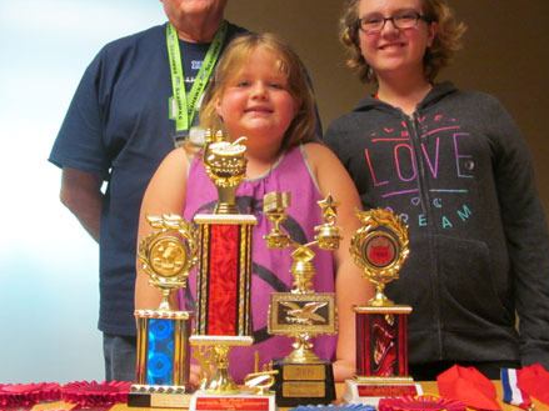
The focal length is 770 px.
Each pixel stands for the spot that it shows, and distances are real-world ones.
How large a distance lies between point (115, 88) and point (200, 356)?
990 millimetres

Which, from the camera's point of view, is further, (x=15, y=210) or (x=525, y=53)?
(x=525, y=53)

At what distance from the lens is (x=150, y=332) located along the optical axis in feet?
3.93

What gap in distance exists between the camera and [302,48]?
10.7ft

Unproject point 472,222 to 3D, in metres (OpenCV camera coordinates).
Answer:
(0.43, 0.04, 1.68)

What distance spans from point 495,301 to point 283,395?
0.68 metres

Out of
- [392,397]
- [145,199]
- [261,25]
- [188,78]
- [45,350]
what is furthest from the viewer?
[261,25]

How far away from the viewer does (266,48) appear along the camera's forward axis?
1.53m

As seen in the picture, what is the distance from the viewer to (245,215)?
1.22 meters

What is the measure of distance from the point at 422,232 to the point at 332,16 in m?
1.89

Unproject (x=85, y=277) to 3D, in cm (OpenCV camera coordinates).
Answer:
(-62, 24, 254)

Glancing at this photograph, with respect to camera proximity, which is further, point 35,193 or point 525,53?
point 525,53

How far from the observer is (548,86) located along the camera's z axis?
3.80 meters

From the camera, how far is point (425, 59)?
6.31ft

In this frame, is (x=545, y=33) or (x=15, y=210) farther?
(x=545, y=33)

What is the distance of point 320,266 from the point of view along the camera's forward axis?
146 cm

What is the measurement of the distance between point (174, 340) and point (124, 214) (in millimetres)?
767

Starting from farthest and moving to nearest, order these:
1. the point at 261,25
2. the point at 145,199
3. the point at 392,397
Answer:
the point at 261,25
the point at 145,199
the point at 392,397

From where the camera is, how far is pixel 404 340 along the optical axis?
128 cm

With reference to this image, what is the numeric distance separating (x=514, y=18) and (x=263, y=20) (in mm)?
1361

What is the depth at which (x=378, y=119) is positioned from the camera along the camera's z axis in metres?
1.80

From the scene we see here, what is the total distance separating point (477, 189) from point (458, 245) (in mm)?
145

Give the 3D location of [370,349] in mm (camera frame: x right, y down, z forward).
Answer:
(158, 236, 1267)
